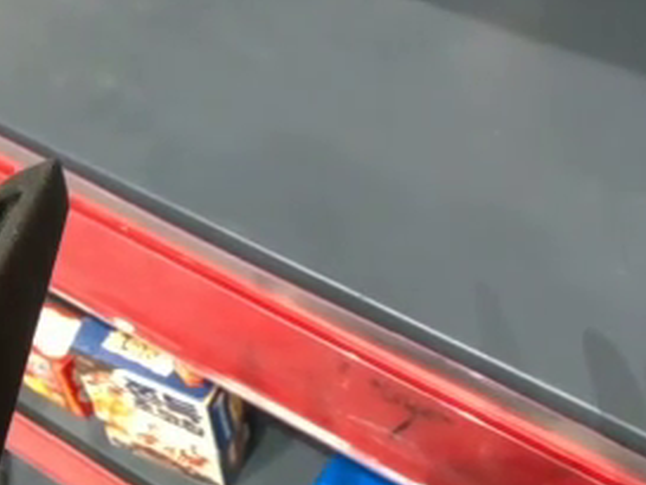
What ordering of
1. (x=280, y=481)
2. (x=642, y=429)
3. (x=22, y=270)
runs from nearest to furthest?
1. (x=22, y=270)
2. (x=642, y=429)
3. (x=280, y=481)

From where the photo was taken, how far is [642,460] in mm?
203

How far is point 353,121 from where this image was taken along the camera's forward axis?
0.27m

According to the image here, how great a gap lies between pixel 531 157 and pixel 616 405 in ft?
0.29

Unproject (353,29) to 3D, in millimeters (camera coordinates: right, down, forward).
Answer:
(12, -82, 297)

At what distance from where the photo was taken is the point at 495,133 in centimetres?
26.5

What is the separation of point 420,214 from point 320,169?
3.7 centimetres

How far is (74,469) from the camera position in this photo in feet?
1.92

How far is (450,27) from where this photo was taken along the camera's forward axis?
0.30 metres

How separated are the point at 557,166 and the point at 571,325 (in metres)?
0.06

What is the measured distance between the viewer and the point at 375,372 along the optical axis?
23.0cm

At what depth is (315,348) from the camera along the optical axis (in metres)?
0.24

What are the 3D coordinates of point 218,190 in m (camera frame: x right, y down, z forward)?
(-0.034, -0.017, 0.254)

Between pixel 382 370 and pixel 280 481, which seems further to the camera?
pixel 280 481

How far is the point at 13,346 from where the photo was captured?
10.1 cm

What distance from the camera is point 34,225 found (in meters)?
0.11

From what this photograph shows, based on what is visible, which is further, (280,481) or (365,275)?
(280,481)

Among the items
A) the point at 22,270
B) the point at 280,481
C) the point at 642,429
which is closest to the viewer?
the point at 22,270

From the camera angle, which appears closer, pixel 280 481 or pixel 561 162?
pixel 561 162

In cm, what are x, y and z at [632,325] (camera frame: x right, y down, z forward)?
(8.8, 2.3, 22.2)

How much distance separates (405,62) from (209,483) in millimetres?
358

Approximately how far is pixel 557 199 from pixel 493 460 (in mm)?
84

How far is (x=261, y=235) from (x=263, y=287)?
0.02m
